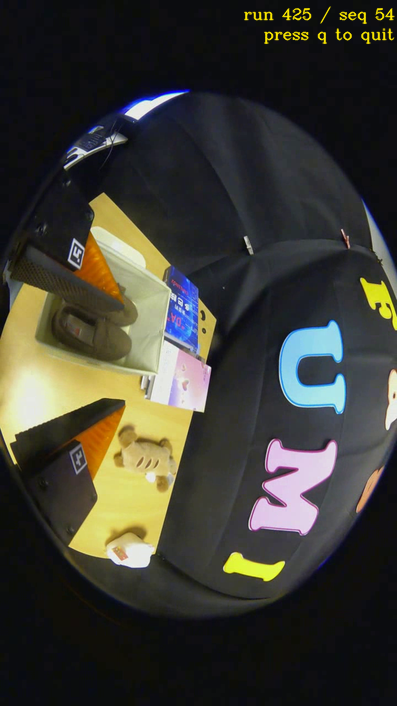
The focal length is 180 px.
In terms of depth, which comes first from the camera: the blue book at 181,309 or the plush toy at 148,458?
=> The plush toy is the nearer one.
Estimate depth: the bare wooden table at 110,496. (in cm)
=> 34.8 centimeters.
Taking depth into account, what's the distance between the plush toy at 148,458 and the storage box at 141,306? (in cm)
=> approx 40.3 centimeters
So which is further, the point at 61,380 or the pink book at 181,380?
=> I'd go with the pink book at 181,380.
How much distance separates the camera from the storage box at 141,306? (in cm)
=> I'd estimate 43.8 centimeters.
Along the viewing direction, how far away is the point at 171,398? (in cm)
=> It's about 45.9 centimeters away.
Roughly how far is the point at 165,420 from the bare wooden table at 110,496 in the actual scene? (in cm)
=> 33.2 centimeters
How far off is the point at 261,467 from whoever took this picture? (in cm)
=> 48.7 centimeters from the camera.
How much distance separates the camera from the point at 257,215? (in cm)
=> Estimated at 64.5 centimeters.
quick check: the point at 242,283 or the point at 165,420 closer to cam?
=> The closer one is the point at 165,420.
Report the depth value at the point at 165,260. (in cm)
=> Approximately 60.2 centimeters.
